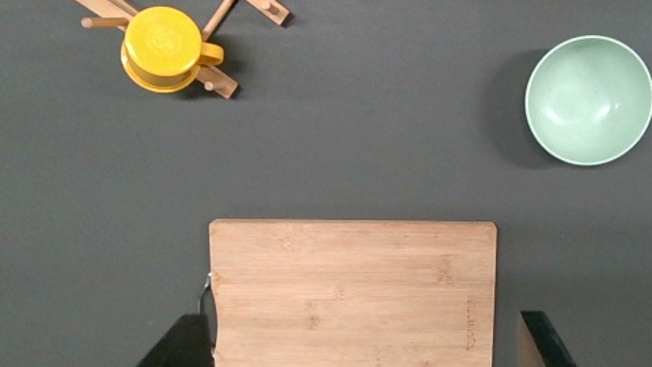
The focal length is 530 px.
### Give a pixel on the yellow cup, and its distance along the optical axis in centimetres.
x=163, y=49, 48.9 centimeters

